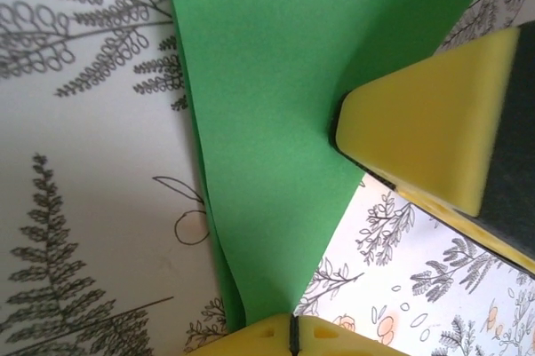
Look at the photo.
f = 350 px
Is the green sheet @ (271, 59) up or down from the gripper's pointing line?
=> up
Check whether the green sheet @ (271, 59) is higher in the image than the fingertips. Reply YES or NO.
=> YES
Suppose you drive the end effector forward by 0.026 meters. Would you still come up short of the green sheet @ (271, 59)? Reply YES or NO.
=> NO
